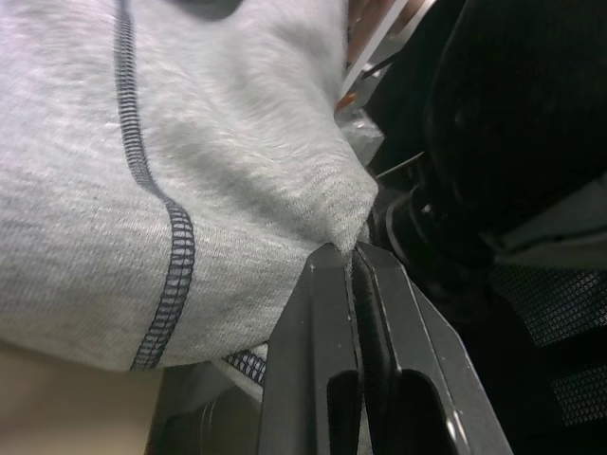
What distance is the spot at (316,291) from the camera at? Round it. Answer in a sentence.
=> It's 3 inches away.
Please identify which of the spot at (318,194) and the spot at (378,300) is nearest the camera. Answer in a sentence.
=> The spot at (378,300) is in front.
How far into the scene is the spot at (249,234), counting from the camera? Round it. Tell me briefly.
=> 4 inches.
